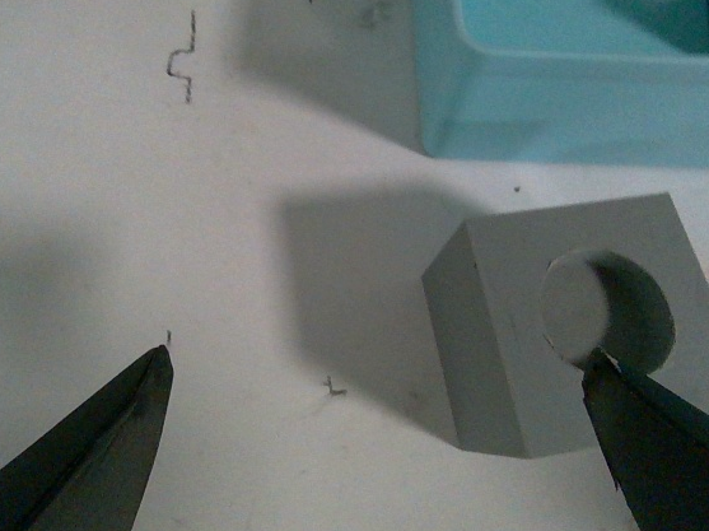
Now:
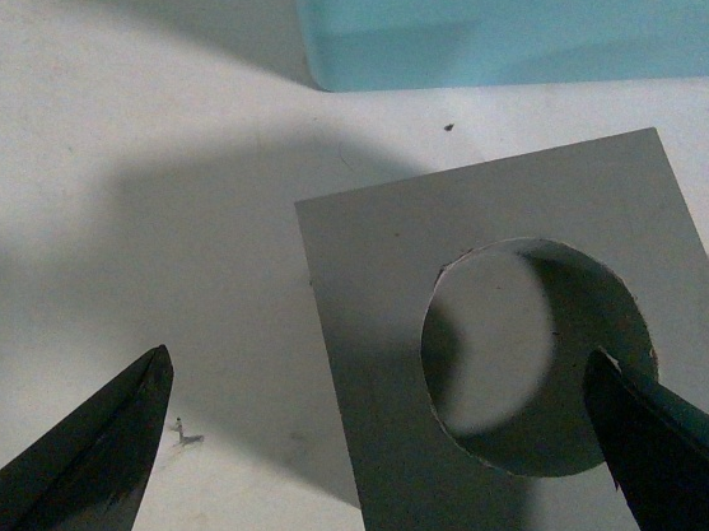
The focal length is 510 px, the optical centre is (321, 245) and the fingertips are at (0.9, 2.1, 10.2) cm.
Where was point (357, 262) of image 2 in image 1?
[501, 256]
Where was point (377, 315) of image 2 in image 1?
[514, 287]
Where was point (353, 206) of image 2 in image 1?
[498, 225]
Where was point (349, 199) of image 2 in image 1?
[495, 221]
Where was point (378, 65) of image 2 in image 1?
[476, 143]
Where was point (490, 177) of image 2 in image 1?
[576, 212]
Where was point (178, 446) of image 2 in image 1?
[328, 396]
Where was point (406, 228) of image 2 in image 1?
[529, 237]
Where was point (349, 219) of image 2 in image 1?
[496, 232]
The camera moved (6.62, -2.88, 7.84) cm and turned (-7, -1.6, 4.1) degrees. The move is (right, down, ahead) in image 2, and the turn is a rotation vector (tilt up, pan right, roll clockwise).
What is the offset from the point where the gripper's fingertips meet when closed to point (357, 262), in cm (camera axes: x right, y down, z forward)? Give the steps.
Match in image 1: (501, 256)
Lens distortion: small
With the camera's turn undone = (501, 256) rotated by (7, 1.6, -4.1) degrees = (516, 180)
Shift in x = 516 - 357 = 159 px
Pixels from centre = 516 - 321 = 195 px
Depth = (focal length * move right - pixels from centre * move ahead) / shift = (510 * 6.62 - 195 * 7.84) / 159 = (3376.2 - 1528.8) / 159 = 1847.4 / 159 = 11.6 cm
Right of the camera = (x - centre x) * depth / focal length = (357 - 321) * 11.6 / 510 = 0.8 cm
Down from the camera = (y - centre y) * depth / focal length = (262 - 245) * 11.6 / 510 = 0.4 cm
Offset = (right, down, depth) - fingertips = (0.8, 0.4, 11.6) - (0.9, 2.1, 10.2) = (-0.1, -1.7, 1.4) cm
Is that point where the fingertips would close? no
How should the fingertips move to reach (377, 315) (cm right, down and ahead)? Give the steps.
Match in image 1: (514, 287)
Lens distortion: small
With the camera's turn undone = (514, 287) rotated by (7, 1.6, -4.1) degrees = (531, 210)
Shift in x = 531 - 377 = 154 px
Pixels from centre = 531 - 321 = 210 px
Depth = (focal length * move right - pixels from centre * move ahead) / shift = (510 * 6.62 - 210 * 7.84) / 154 = (3376.2 - 1646.4) / 154 = 1729.8 / 154 = 11.2 cm
Right of the camera = (x - centre x) * depth / focal length = (377 - 321) * 11.2 / 510 = 1.2 cm
Down from the camera = (y - centre y) * depth / focal length = (315 - 245) * 11.2 / 510 = 1.5 cm
Offset = (right, down, depth) - fingertips = (1.2, 1.5, 11.2) - (0.9, 2.1, 10.2) = (0.3, -0.6, 1.0) cm
Is that point where the fingertips would close? maybe
